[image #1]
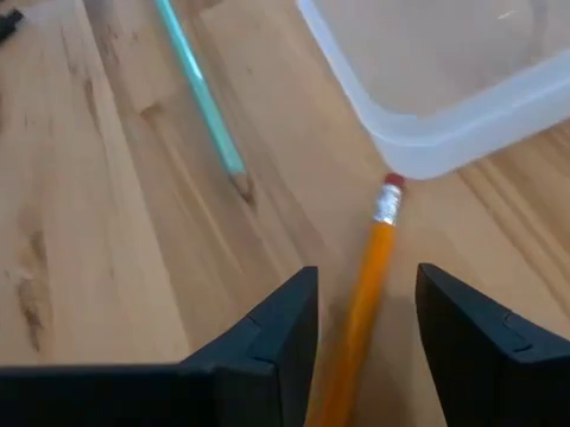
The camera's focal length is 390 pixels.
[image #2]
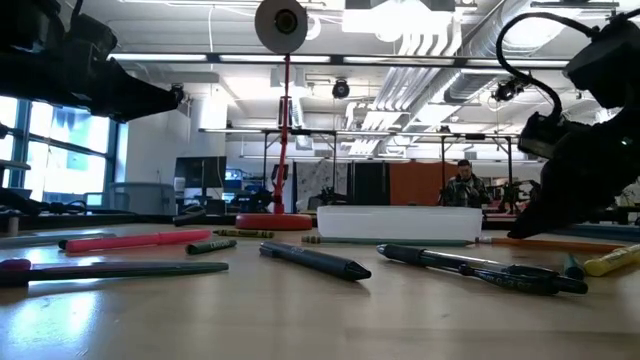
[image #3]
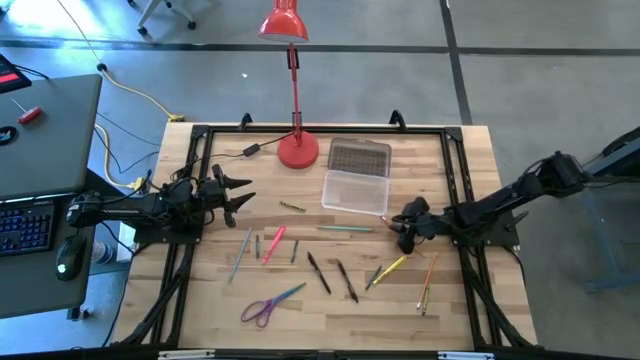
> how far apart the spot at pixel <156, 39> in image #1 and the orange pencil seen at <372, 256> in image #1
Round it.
approx 19 cm
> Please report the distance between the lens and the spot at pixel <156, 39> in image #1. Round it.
Around 23 cm.
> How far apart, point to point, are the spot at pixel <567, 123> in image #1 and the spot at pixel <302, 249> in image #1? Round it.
~11 cm
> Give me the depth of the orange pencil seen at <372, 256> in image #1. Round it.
It's about 12 cm away.
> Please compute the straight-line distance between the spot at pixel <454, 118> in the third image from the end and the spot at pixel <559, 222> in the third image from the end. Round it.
Just about 5 cm.
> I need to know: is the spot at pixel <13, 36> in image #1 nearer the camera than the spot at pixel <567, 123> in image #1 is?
No
